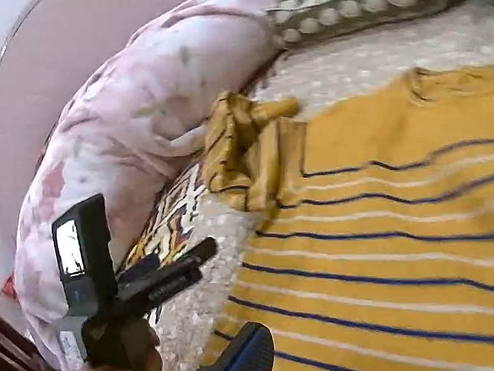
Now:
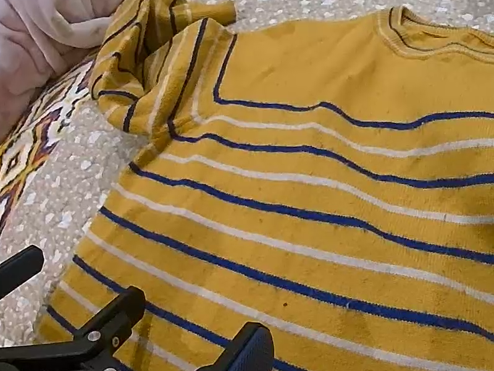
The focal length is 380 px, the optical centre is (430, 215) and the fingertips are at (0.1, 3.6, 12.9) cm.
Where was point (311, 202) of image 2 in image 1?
[371, 227]
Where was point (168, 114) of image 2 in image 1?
[273, 193]
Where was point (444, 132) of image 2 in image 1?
[450, 160]
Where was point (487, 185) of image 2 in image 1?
[476, 189]
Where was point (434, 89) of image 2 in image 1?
[443, 129]
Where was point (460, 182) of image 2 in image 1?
[460, 192]
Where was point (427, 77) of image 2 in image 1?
[437, 120]
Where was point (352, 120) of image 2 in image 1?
[391, 168]
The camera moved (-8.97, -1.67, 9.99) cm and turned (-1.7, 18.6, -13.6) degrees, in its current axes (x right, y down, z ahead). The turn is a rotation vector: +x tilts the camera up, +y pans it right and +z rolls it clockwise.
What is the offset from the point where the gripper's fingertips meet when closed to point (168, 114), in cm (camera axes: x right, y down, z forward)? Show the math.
Match in image 1: (273, 193)
Lens distortion: too large to triangulate
Depth: about 23.6 cm
Right of the camera: about -20.4 cm
Down from the camera: about -7.8 cm
From the fingertips = (right, down, depth) - fingertips = (-20.4, -7.8, 23.6) - (0.1, 3.6, 12.9) = (-20.5, -11.4, 10.7) cm
Between the fingers? no
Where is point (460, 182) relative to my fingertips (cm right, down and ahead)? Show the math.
Match in image 1: (460, 192)
Lens distortion: small
With the camera's turn undone = (460, 192) rotated by (1.7, -18.6, 13.6) degrees = (342, 173)
Parallax in x = 342 - 460 = -118 px
Pixels from centre = 342 - 430 = -88 px
Depth = (focal length * move right - pixels from centre * move ahead) / parallax = (380 * (-8.97) - (-88) * 9.99) / (-118) = (-3408.6 - (-879.12)) / (-118) = -2529.48 / (-118) = 21.4 cm
Right of the camera = (x - centre x) * depth / focal length = (460 - 430) * 21.4 / 380 = 1.7 cm
Down from the camera = (y - centre y) * depth / focal length = (182 - 215) * 21.4 / 380 = -1.9 cm
From the fingertips = (right, down, depth) - fingertips = (1.7, -1.9, 21.4) - (0.1, 3.6, 12.9) = (1.6, -5.5, 8.5) cm
Between the fingers? no
